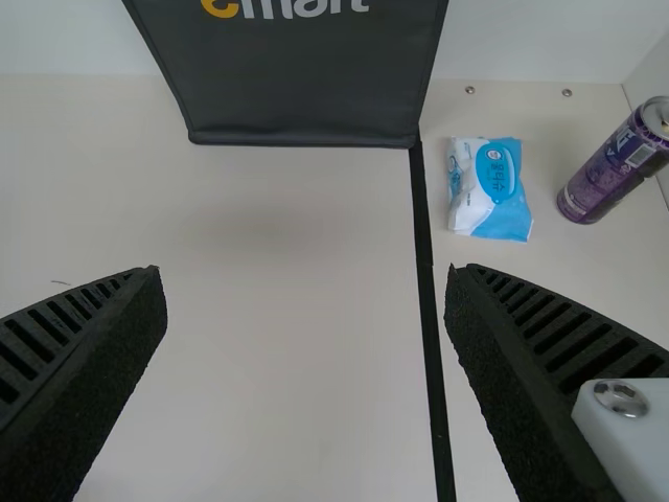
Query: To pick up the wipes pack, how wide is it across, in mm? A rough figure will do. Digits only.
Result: 88
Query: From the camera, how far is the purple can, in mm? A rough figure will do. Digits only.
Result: 403
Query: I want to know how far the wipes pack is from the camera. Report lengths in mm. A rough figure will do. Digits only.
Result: 453
